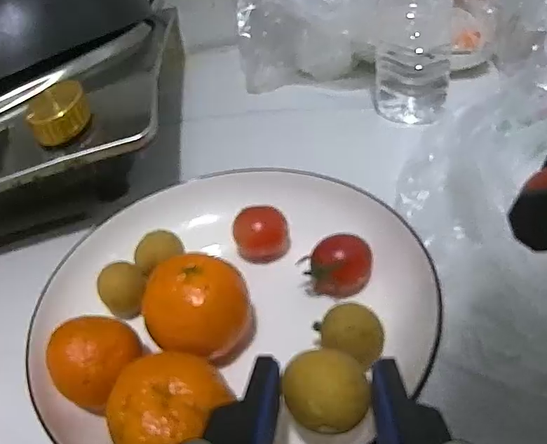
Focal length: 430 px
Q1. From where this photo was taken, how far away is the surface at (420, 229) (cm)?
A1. Depth: 21.5 cm.

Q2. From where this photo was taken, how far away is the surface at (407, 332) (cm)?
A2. Depth: 15.4 cm.

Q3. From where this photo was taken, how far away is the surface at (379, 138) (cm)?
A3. Depth: 32.3 cm.

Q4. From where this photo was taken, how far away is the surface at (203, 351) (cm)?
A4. Depth: 15.3 cm.

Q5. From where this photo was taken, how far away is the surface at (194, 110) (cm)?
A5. Depth: 41.3 cm.

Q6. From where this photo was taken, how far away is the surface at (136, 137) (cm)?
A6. Depth: 22.9 cm.

